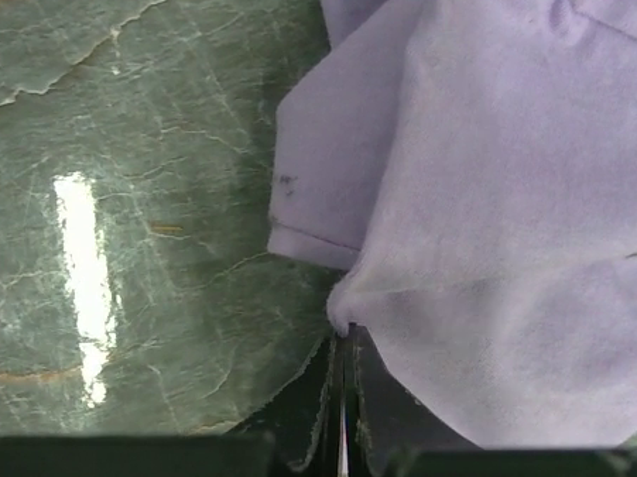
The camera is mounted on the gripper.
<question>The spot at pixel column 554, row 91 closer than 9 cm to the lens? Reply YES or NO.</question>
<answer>NO</answer>
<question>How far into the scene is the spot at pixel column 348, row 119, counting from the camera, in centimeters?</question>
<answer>13.8 cm</answer>
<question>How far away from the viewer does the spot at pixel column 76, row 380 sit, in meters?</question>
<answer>0.161 m</answer>
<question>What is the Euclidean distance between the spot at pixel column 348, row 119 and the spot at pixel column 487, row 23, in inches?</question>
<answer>1.5 in</answer>
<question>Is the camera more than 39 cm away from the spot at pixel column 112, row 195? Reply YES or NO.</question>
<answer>NO</answer>
